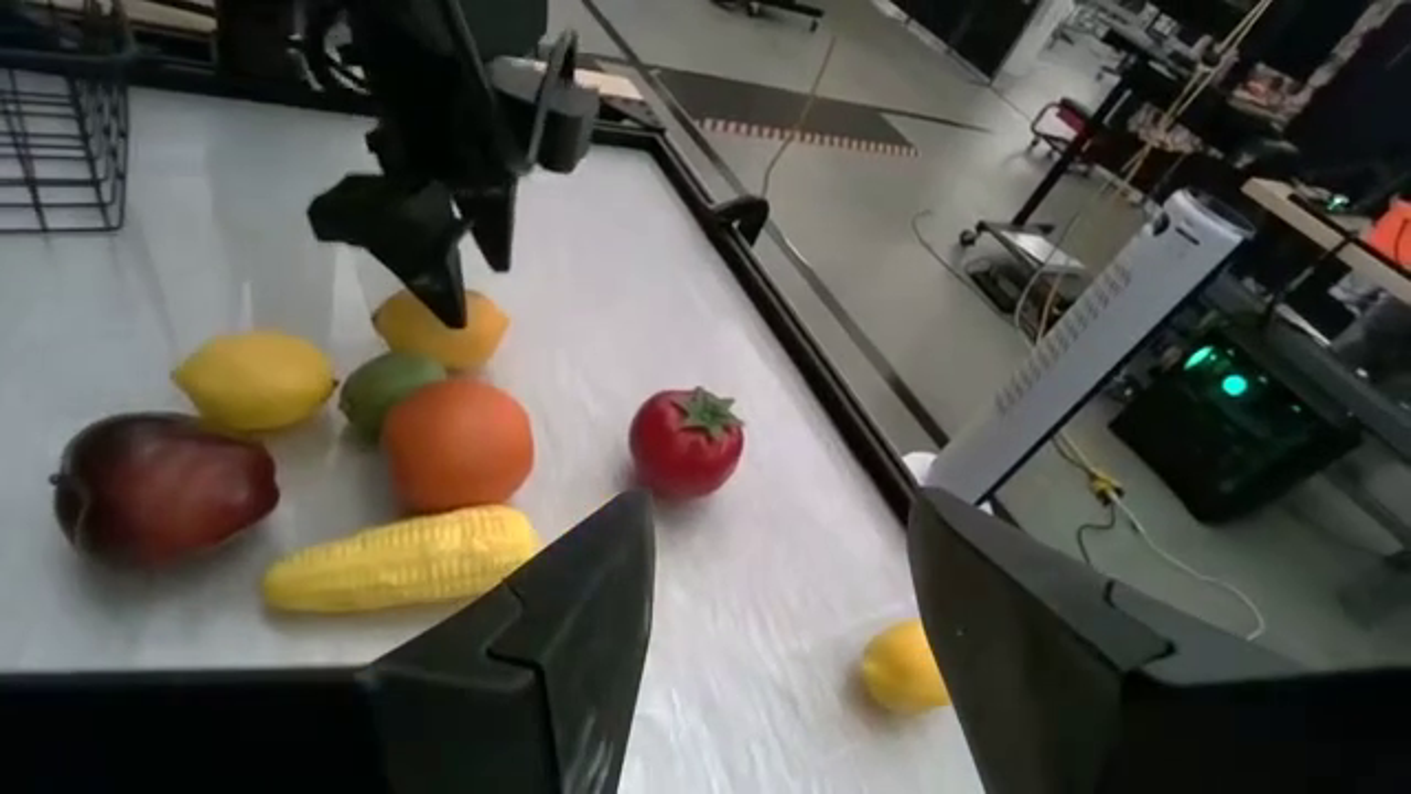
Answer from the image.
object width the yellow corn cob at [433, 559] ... 3.6 centimetres
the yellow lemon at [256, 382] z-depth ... 35.3 centimetres
